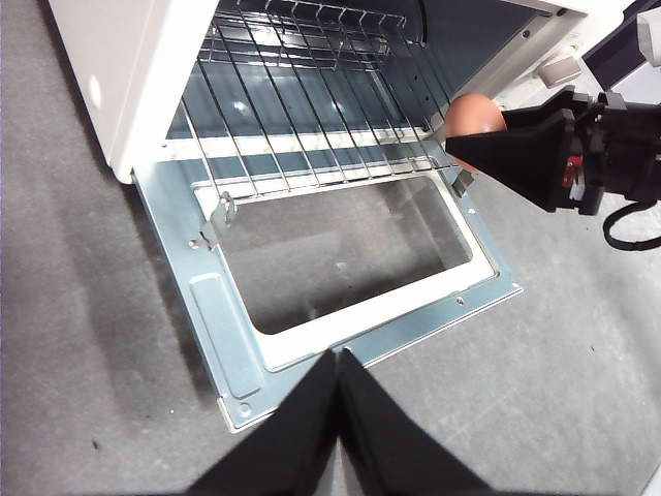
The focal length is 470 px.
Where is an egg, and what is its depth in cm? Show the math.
Pixel: (474, 113)
Edges: (445, 117), (499, 109)
Apparent size = √((499 - 445)² + (117 - 109)²) = 55 px
Physical size ≈ 3.8 cm
Depth = focal length · physical size / apparent size = 470 · 3.8 / 55 = 32.5 cm
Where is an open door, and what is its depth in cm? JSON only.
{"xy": [208, 311], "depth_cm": 26.1}
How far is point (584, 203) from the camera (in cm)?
30.2
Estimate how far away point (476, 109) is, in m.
0.335
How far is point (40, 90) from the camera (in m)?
0.312
